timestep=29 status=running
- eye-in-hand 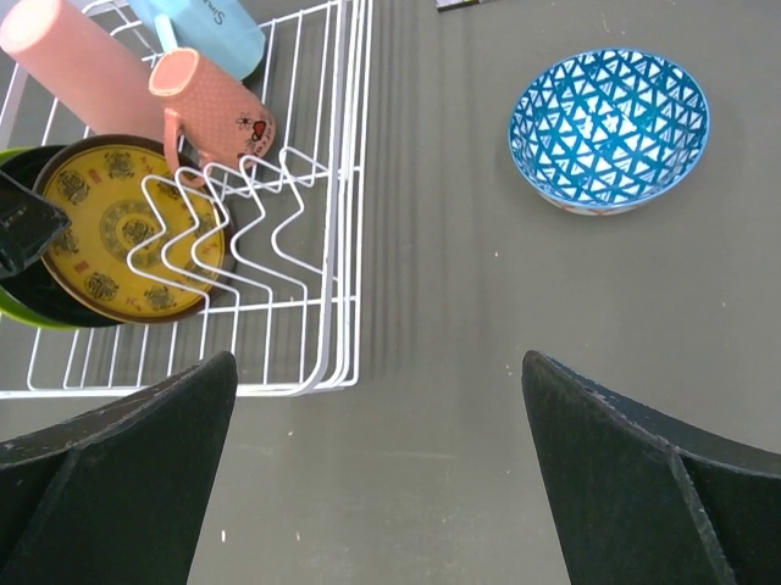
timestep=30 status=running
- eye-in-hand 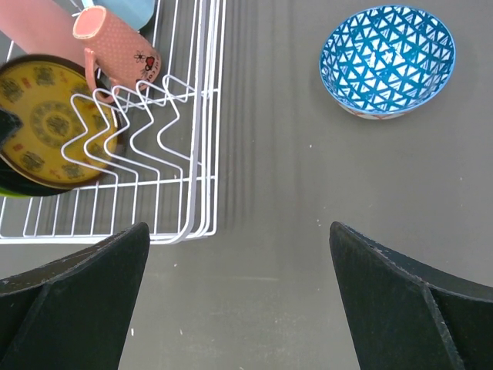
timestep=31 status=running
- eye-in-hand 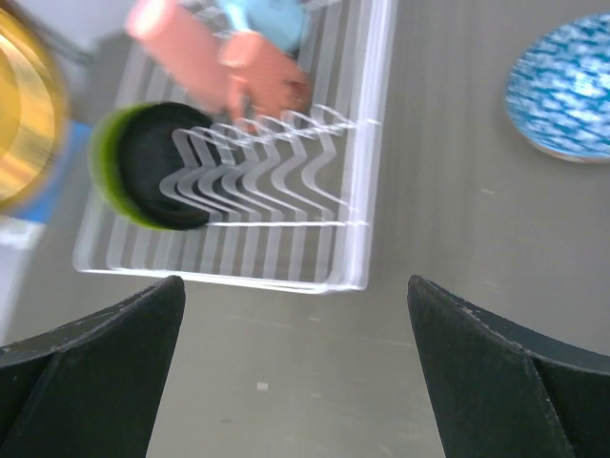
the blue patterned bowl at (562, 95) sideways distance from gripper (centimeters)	right by 22
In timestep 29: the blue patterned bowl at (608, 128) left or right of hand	right
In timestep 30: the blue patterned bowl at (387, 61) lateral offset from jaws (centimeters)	right by 16
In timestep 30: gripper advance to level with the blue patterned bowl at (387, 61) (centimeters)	23
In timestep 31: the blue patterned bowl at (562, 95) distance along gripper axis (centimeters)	21
